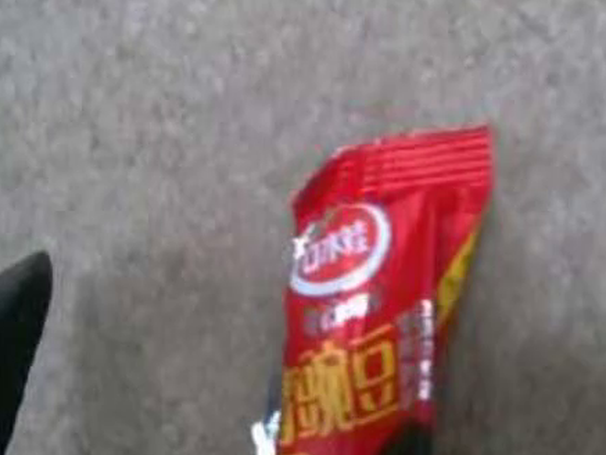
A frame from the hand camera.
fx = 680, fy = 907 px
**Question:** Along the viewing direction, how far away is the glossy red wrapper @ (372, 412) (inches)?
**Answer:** About 4.6 in.

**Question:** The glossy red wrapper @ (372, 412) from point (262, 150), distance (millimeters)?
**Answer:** About 47 mm.

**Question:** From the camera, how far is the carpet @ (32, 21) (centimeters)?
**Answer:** About 14.3 cm.

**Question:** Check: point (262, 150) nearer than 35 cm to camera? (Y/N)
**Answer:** Y.

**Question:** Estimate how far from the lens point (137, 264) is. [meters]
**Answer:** About 0.137 m.

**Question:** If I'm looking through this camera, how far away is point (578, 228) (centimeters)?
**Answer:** About 13.6 cm.

